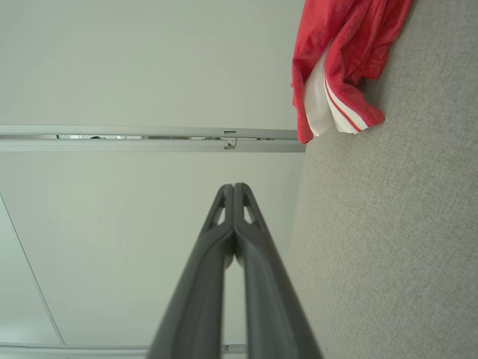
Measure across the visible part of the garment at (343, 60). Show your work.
True size ≈ 7.4 cm
Edges: (294, 49), (383, 69)
Size in pixels = √((383 − 294)² + (69 − 49)²) = 91 px
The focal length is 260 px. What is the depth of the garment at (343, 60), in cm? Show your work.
Depth = focal length × true size / size in pixels = 260 × 7.4 / 91 = 21.1 cm
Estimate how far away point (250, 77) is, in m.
0.702
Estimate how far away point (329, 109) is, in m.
0.244
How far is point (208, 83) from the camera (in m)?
0.703
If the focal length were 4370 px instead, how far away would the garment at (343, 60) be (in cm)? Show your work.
Depth = focal length × true size / size in pixels = 4370 × 7.4 / 91 = 355.4 cm
